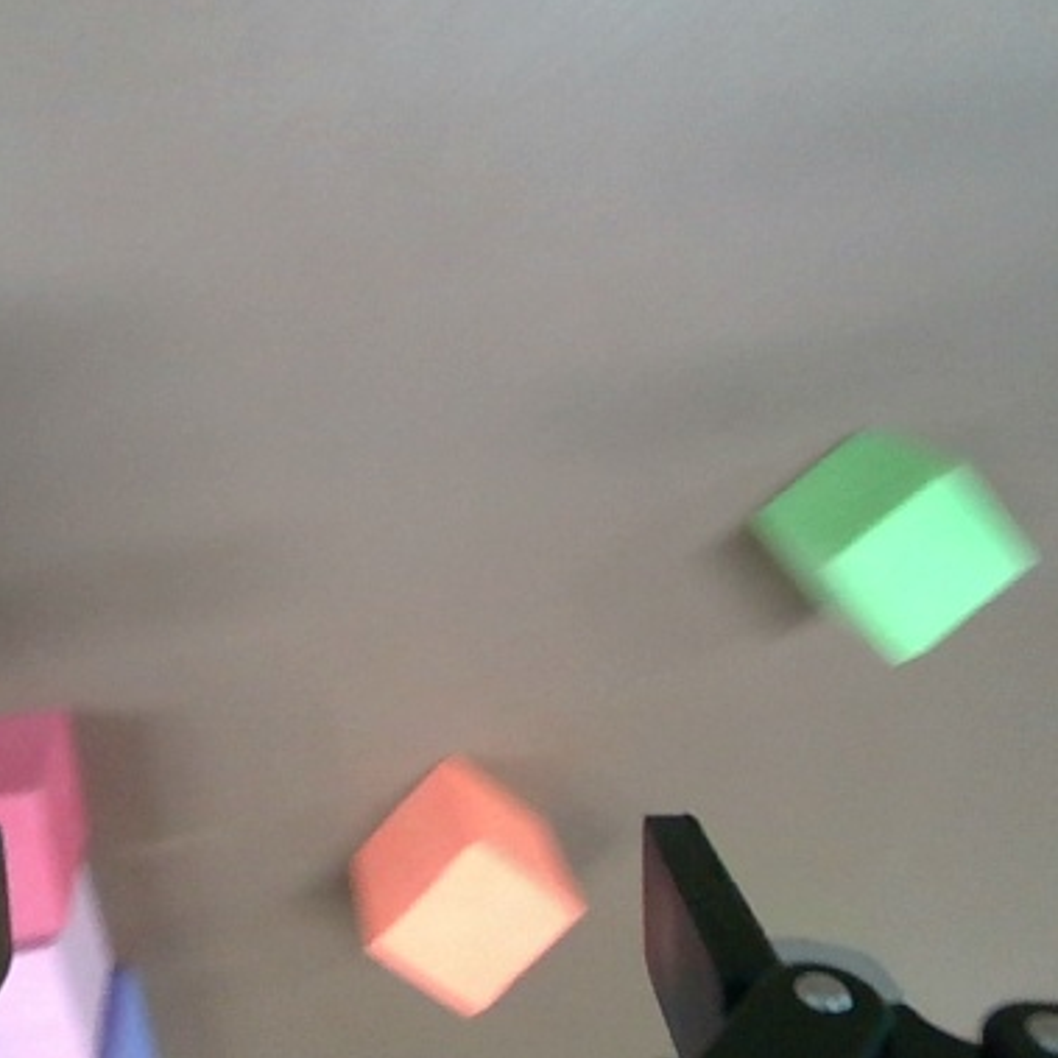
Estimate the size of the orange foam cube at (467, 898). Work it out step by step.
Physical span ≈ 8.4 cm
Endpoints: (386, 817), (534, 965)
Apparent span = √((534 − 386)² + (965 − 817)²) = 209 px
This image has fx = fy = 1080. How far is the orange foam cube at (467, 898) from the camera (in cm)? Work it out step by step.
Distance = focal length × physical span ÷ apparent span = 1080 × 8.4 ÷ 209 = 43.4 cm
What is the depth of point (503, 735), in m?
0.48
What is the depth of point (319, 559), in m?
0.44
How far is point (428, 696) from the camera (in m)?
0.47
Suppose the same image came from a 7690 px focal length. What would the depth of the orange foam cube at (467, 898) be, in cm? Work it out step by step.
Distance = focal length × physical span ÷ apparent span = 7690 × 8.4 ÷ 209 = 309.1 cm
